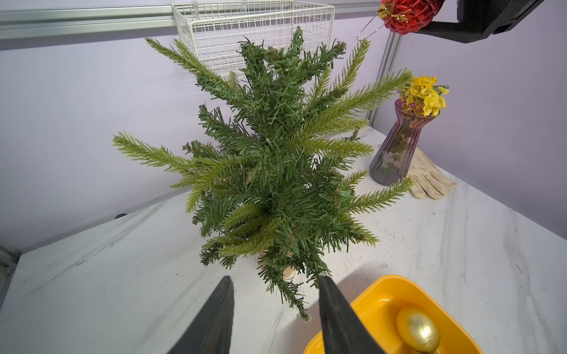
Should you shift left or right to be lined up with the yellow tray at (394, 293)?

Right.

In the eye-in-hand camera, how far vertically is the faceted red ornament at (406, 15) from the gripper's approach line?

Up by 13.1cm.

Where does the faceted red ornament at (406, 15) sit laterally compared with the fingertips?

Right by 12.6cm.

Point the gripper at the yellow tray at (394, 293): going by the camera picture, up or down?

Down.

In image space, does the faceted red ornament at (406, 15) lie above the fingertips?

Yes.

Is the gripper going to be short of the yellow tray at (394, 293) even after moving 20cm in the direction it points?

No.

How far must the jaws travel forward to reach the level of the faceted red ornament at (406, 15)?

~17.9cm.

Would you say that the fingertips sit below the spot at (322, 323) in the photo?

No.

